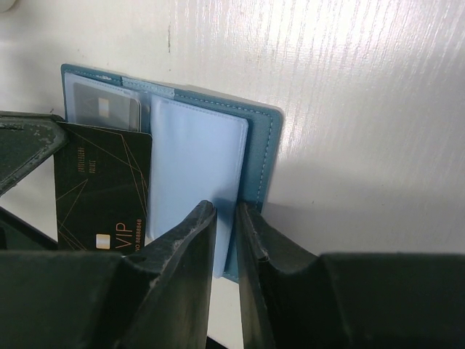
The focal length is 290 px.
If the camera pans right, will the black VIP credit card seen at (x=102, y=167) drift toward the middle of the frame?
(a) yes (b) no
b

Suppose you stand behind the camera facing the same way. Which shoulder, left or right, is the black VIP credit card seen at (x=102, y=167) farther from?
(a) left (b) right
b

